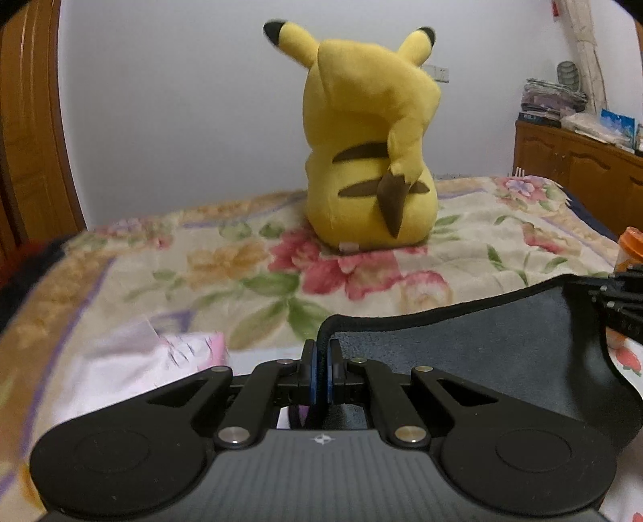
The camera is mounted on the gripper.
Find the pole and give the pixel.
I don't see any pole in this image.

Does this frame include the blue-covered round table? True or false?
False

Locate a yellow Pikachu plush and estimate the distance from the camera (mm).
370,160, 429 millimetres

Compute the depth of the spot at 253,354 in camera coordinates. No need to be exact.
282 millimetres

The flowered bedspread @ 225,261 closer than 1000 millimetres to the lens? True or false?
True

